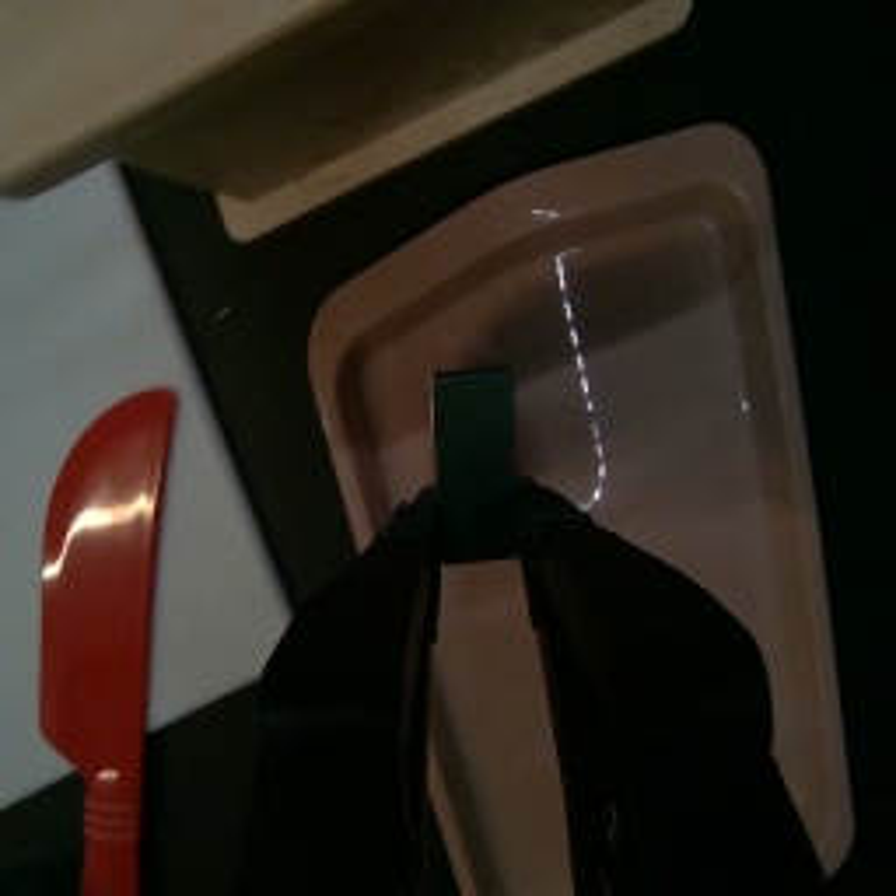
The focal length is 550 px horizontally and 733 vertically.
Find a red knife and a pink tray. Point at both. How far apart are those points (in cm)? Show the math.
Red knife: at (106, 561), depth ~ 19.2 cm
Pink tray: at (698, 316), depth ~ 17.9 cm
Gap in the image plane ~ 21.2 cm
Depth gap = 19.2 - 17.9 = 1.3 cm
Straight-line distance = sqrt(gap in the image plane**2 + depth gap**2) = sqrt(21.2**2 + 1.3**2) = 21.2 cm
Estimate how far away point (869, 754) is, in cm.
20.8
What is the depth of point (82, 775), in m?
0.21
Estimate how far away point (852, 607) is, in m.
0.20
